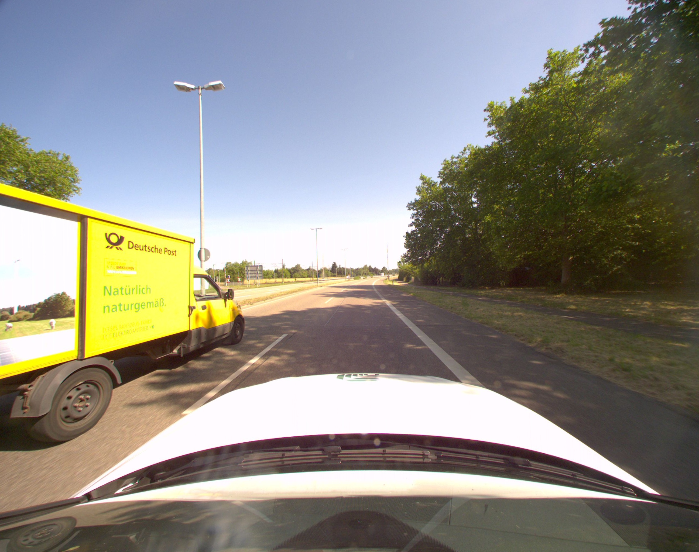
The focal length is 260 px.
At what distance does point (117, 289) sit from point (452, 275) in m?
38.8

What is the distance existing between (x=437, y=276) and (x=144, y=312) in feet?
149

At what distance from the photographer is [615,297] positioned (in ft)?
50.7

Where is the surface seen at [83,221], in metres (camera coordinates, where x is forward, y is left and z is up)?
(2.58, 2.68, 0.52)

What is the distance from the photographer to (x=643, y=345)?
5.53 meters

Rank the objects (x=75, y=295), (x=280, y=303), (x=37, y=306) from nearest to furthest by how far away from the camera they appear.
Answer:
(x=37, y=306)
(x=75, y=295)
(x=280, y=303)

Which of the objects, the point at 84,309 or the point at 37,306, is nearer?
the point at 37,306

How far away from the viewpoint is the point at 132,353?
340cm

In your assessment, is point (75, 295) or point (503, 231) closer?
point (75, 295)

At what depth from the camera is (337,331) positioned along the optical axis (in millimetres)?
7109

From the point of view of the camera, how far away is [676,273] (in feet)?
76.6

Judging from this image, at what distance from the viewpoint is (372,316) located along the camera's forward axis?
9.81 m

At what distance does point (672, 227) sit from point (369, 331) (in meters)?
13.5

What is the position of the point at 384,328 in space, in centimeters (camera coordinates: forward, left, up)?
(748, -87, -152)

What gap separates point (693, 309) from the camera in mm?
10830

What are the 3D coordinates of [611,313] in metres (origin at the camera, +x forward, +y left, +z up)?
(10.44, -10.27, -1.55)

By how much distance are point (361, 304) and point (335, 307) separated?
1.85m

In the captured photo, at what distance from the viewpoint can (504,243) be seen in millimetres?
17533

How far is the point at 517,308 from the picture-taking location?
1176 cm

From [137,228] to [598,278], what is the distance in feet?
81.6

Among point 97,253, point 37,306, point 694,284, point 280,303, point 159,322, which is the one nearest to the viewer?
point 37,306

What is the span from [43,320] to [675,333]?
12628 millimetres
